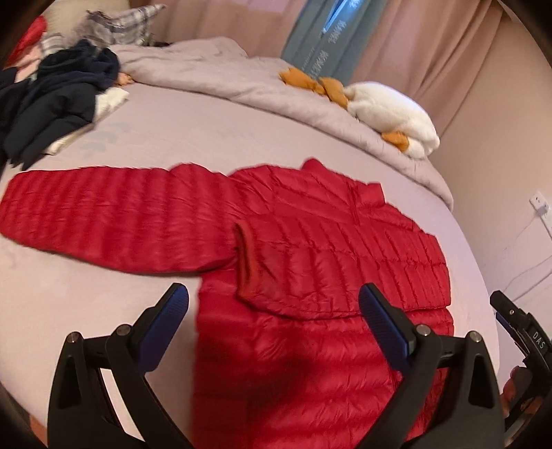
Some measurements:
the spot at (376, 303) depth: 0.090 m
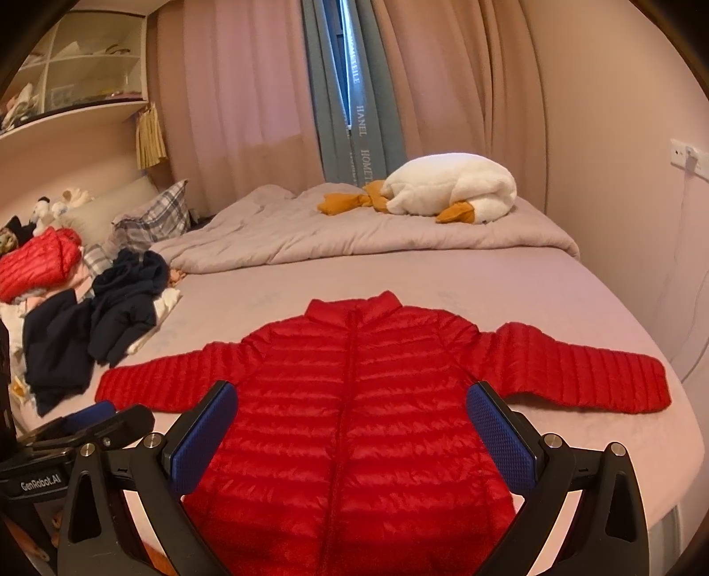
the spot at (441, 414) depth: 0.319 m
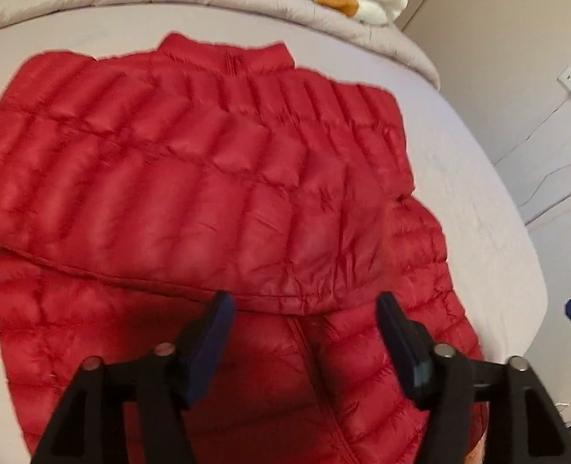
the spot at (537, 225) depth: 0.662 m
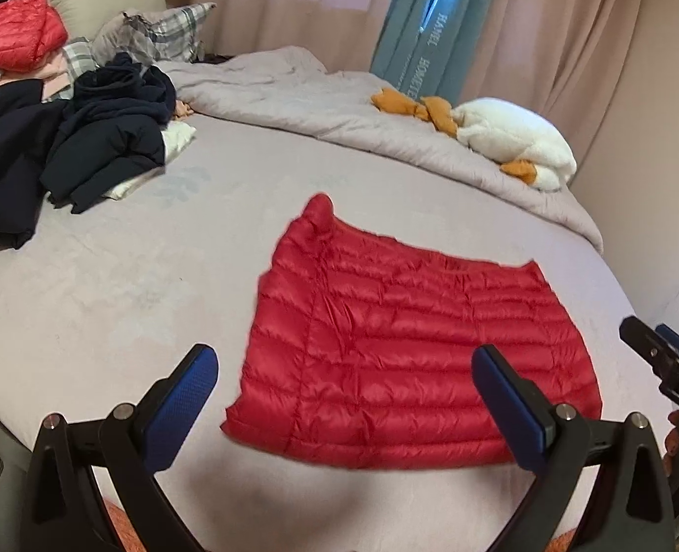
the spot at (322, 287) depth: 0.278 m
